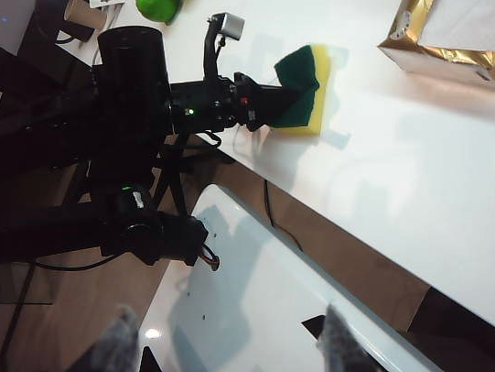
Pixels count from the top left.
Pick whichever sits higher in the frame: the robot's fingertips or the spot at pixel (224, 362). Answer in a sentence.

The robot's fingertips are higher in the frame.

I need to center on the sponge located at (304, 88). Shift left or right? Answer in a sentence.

It's right for the sponge located at (304, 88).

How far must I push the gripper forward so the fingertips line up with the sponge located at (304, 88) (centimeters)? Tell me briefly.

Estimated 39.4 cm.

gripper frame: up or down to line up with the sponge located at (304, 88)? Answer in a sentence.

Go down.

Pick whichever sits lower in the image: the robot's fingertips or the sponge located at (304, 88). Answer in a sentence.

The robot's fingertips are lower in the image.

